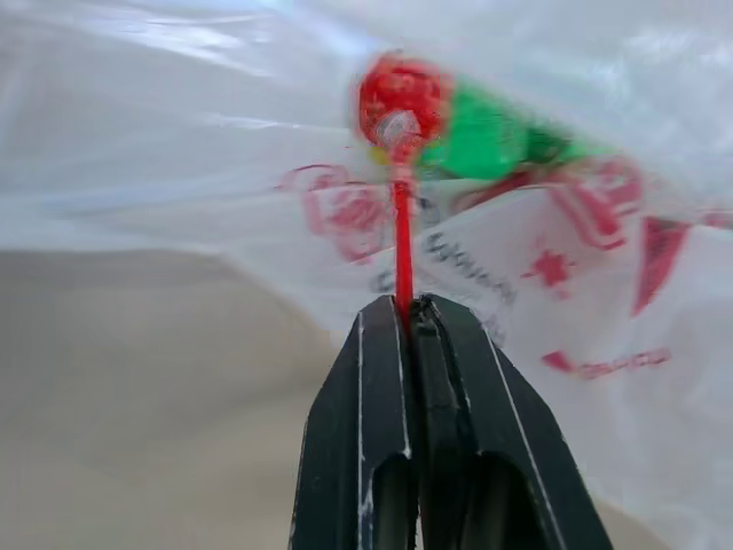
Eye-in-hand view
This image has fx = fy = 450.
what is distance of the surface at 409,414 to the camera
~0.062 m

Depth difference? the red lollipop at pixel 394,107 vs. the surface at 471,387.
~0.081 m

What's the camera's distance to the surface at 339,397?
~0.065 m

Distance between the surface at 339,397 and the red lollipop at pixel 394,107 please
~0.108 m

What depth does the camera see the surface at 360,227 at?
~0.192 m

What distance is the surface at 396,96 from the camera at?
~0.144 m

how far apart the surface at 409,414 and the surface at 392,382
~0.006 m

